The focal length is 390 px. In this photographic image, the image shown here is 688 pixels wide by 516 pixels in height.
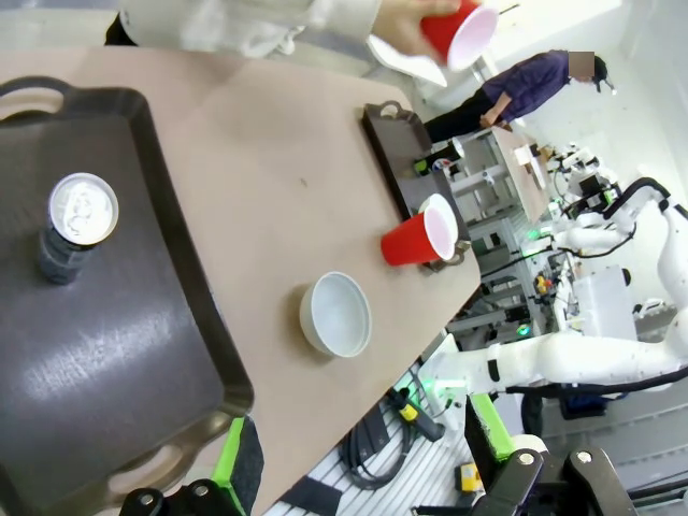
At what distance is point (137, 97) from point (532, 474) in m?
0.45

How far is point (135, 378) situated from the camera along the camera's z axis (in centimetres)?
33.0

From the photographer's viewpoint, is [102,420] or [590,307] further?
[590,307]

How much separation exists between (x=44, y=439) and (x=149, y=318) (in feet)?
0.53

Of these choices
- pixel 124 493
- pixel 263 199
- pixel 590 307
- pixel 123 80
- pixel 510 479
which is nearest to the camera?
pixel 510 479

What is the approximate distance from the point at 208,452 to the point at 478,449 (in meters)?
0.35

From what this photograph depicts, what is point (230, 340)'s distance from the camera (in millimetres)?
402

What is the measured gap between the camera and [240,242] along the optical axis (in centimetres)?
49.5

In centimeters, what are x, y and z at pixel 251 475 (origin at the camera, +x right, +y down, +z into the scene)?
(-2.5, 6.1, 10.1)

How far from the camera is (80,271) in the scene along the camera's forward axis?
30.1cm

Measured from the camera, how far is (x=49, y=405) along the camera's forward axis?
25.2cm

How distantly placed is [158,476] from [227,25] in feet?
1.89

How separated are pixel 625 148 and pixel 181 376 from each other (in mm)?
4068

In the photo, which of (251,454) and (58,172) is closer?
(251,454)

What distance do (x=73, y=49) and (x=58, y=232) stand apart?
281mm

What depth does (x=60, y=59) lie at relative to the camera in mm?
312

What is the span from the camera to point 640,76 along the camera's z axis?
265.8cm

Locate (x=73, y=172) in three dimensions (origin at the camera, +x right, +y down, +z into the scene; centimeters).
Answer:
(-25.8, -9.3, 31.7)

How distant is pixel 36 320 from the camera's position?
0.26m

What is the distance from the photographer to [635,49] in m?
2.60

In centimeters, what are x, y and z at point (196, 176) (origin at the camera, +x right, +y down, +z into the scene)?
(-17.3, -11.1, 45.6)

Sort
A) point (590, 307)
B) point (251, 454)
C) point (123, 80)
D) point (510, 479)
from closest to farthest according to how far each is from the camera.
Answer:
point (510, 479) < point (251, 454) < point (123, 80) < point (590, 307)

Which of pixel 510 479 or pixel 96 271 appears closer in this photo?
pixel 510 479
